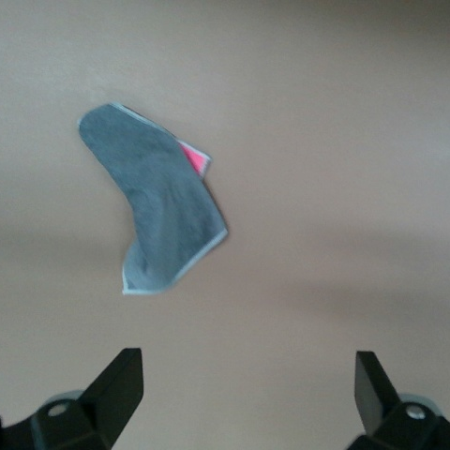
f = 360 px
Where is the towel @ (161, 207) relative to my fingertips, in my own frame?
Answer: Left 127 millimeters, then up 50 millimeters, then forward 290 millimeters
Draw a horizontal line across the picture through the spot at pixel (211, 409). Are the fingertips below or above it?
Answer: Above
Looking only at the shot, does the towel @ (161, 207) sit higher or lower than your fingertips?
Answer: Higher
